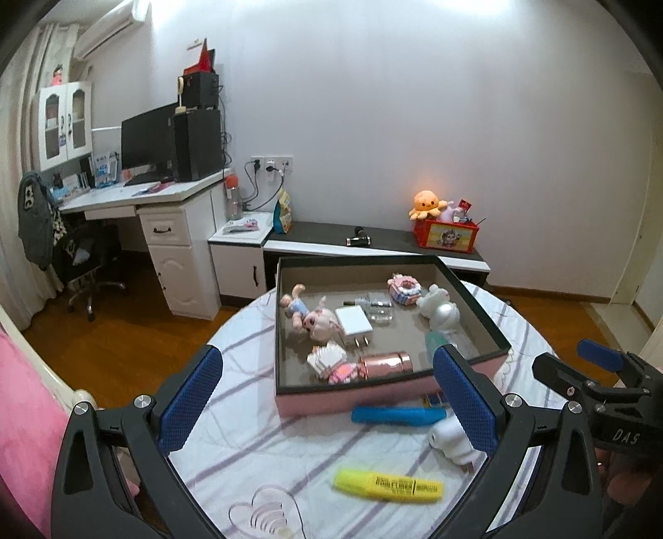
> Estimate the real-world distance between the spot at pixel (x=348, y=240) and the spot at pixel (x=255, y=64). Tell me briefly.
~1.137 m
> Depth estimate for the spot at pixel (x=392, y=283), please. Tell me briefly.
Somewhere near 0.404 m.
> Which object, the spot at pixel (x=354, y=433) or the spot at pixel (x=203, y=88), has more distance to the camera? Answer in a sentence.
That would be the spot at pixel (x=203, y=88).
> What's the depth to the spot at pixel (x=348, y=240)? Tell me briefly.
Roughly 1.237 m from the viewpoint.
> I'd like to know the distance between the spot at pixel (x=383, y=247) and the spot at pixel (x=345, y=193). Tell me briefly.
Roughly 0.395 m.
